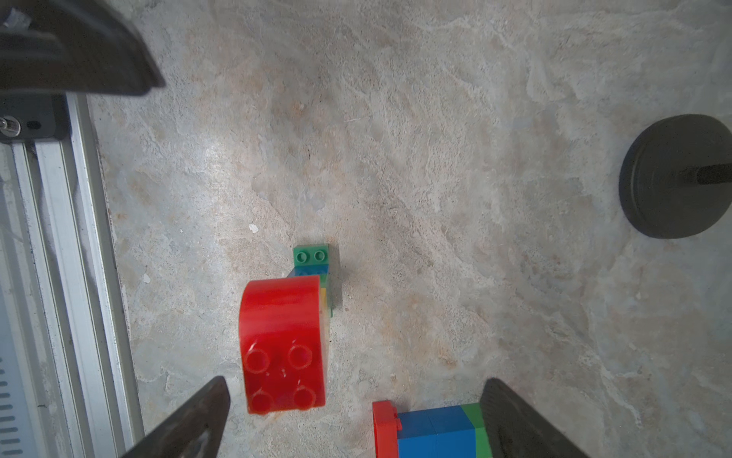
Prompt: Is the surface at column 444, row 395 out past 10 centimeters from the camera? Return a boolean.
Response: True

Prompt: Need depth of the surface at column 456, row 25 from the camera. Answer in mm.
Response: 240 millimeters.

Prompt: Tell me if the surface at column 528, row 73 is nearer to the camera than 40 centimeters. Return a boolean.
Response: True

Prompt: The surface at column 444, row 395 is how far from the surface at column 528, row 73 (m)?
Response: 0.317 meters.

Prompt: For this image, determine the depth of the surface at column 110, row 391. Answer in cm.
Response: 25.3 centimeters.

